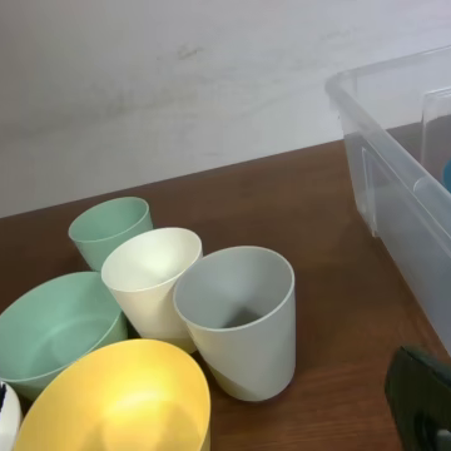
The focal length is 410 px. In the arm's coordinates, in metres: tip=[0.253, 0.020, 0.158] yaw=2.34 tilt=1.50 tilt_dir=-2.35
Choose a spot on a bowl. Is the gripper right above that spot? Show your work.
Bowl: at (125, 401)
Going straight down, the gripper lands: below the picture
Error right in the picture ~ -0.094 m
Error up in the picture ~ 0.123 m
Picture right, in the arm's axes = (cos(yaw), sin(yaw)) = (cos(2.34), sin(2.34)) = (-0.696, 0.718)
Picture up, in the arm's axes = (-sin(yaw), cos(yaw)) = (-0.718, -0.696)
Move = error right * picture right + error up * picture up = -0.094 * (-0.696, 0.718) + 0.123 * (-0.718, -0.696) = (-0.023, -0.153) m
New position = tip + move = (0.253, 0.020) + (-0.023, -0.153) = (0.230, -0.133) m
Distance to move = sqrt((-0.023)**2 + (-0.153)**2) = 0.155 m
Lined up (within 0.02 m)? 0.155 >= 0.02, so no
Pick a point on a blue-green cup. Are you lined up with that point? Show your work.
Blue-green cup: at (117, 219)
Going straight down, the gripper lands: below the picture
Error right in the picture ~ -0.111 m
Error up in the picture ~ 0.292 m
Picture right, in the arm's axes = (cos(yaw), sin(yaw)) = (cos(2.34), sin(2.34)) = (-0.696, 0.718)
Picture up, in the arm's axes = (-sin(yaw), cos(yaw)) = (-0.718, -0.696)
Move = error right * picture right + error up * picture up = -0.111 * (-0.696, 0.718) + 0.292 * (-0.718, -0.696) = (-0.132, -0.283) m
New position = tip + move = (0.253, 0.020) + (-0.132, -0.283) = (0.121, -0.263) m
Distance to move = sqrt((-0.132)**2 + (-0.283)**2) = 0.312 m
Lined up (within 0.02 m)? 0.312 >= 0.02, so no
